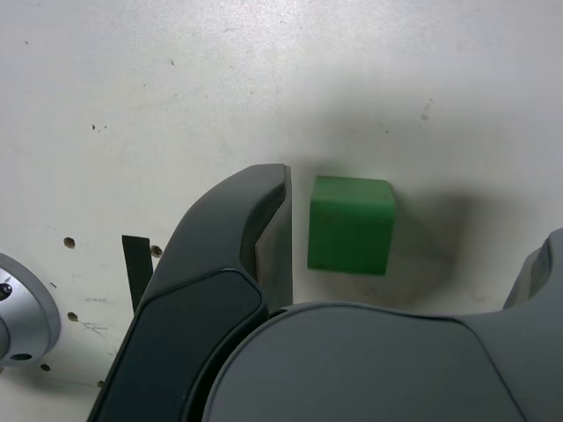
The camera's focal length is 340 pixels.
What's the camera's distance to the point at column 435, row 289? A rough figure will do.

0.21 metres.

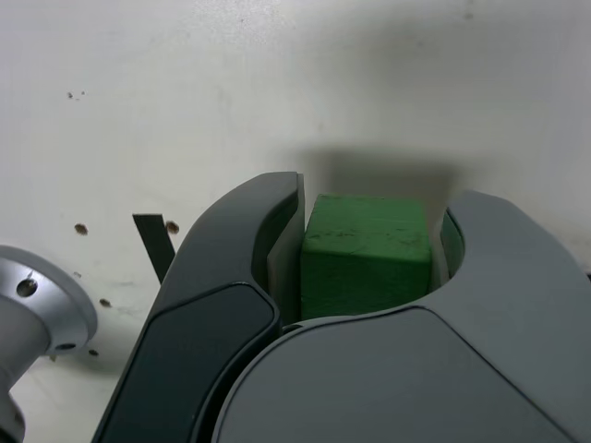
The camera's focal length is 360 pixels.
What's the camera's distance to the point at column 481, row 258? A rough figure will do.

0.07 metres.

